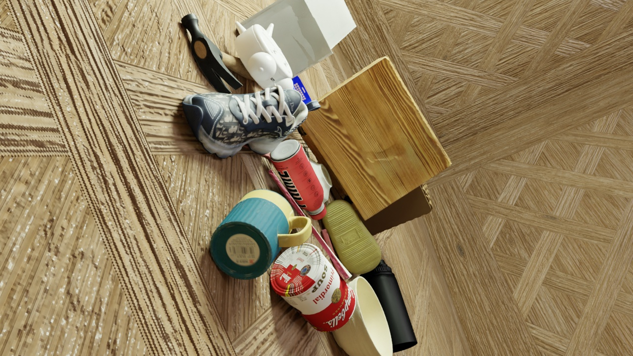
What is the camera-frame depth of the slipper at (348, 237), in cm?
102.6
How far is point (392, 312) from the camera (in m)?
0.993
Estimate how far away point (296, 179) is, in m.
0.843
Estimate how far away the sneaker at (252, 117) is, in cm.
70.2
